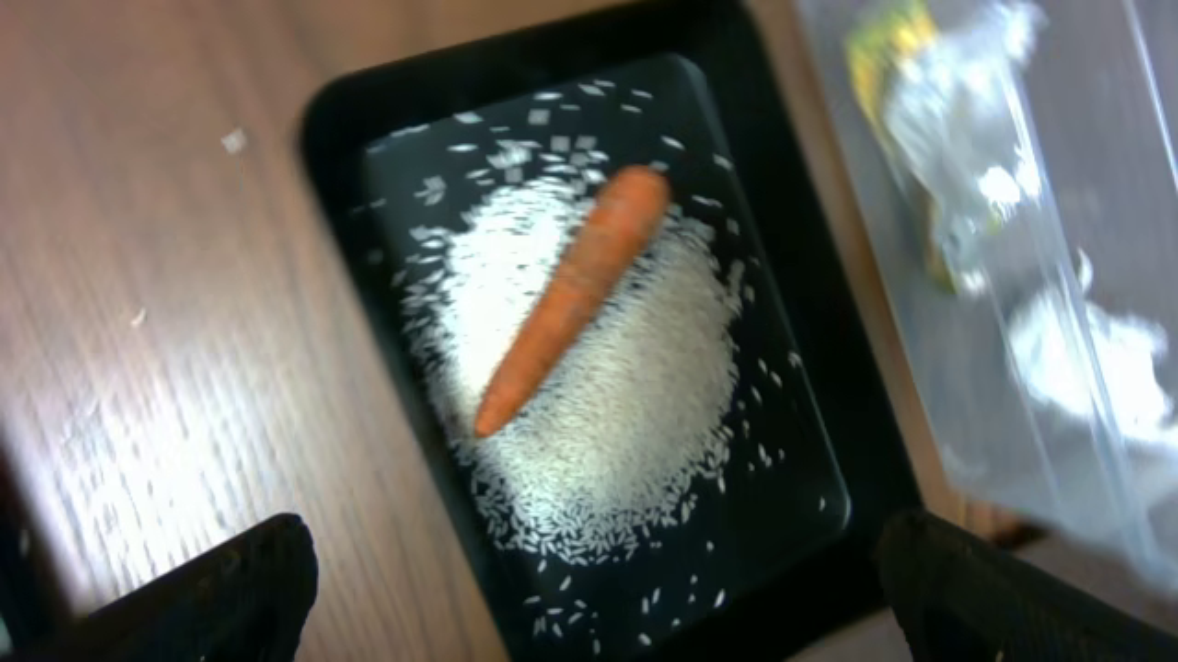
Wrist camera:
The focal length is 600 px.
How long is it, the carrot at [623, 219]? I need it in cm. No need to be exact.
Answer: 12 cm.
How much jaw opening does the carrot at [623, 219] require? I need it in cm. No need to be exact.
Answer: 2 cm.
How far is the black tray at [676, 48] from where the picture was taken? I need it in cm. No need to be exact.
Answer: 27 cm.
